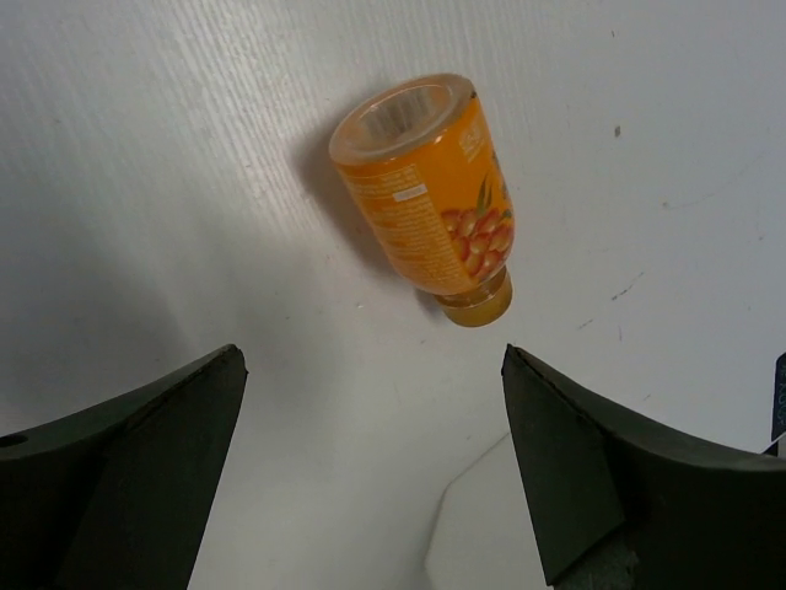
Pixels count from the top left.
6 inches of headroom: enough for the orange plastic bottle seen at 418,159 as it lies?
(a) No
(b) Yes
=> (b)
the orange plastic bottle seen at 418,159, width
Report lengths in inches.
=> 2 inches
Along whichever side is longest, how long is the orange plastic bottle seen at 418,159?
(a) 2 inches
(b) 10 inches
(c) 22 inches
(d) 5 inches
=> (d)
